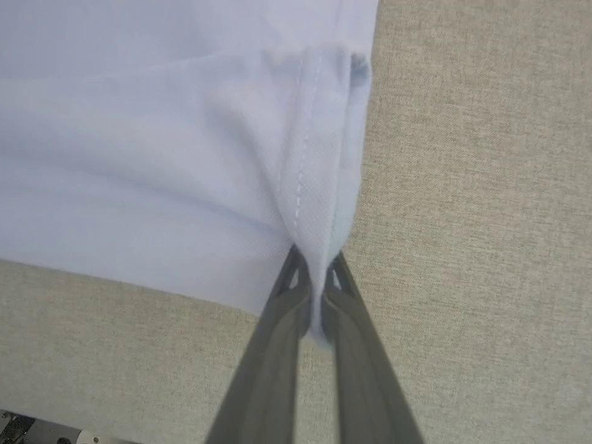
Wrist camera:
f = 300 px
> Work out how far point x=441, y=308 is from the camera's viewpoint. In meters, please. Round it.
0.16 m
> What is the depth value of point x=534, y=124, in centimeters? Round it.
15 cm
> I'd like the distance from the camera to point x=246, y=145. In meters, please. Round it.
0.14 m
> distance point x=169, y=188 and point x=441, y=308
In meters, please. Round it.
0.15 m
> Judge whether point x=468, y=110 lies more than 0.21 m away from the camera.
no
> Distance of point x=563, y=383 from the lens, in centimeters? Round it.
16 cm
